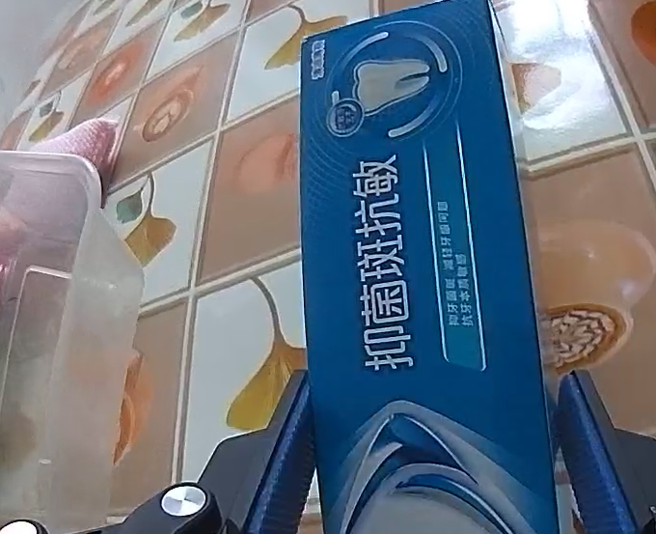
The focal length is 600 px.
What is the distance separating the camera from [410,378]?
3.96 inches

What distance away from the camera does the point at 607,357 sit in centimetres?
14.8

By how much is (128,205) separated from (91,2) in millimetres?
461

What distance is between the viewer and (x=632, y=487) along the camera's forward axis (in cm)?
7.3

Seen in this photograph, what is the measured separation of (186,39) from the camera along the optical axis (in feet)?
1.328

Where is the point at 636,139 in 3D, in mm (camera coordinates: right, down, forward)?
(101, -42, 174)

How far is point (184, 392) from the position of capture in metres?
0.233

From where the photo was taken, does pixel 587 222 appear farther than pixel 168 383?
No

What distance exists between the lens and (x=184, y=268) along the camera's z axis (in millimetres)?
271

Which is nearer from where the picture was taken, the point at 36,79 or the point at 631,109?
the point at 631,109

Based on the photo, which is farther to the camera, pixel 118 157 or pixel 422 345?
pixel 118 157

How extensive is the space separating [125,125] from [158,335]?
0.191 meters

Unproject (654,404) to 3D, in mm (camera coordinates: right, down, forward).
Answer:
(84, 37, 135)

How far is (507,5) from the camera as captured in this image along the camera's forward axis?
0.778ft

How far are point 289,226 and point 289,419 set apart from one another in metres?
0.148

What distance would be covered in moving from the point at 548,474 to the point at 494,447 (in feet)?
0.033

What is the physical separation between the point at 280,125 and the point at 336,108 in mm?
167

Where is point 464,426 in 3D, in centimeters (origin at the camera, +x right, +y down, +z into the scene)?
(2.2, 2.7, 9.4)

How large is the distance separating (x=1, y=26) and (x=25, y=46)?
0.045 m

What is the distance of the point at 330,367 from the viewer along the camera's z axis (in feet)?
0.352

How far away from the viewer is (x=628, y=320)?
0.149m

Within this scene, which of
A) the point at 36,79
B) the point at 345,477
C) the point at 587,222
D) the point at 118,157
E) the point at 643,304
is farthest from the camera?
the point at 36,79

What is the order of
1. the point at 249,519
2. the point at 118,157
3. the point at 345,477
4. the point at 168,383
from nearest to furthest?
the point at 249,519 → the point at 345,477 → the point at 168,383 → the point at 118,157
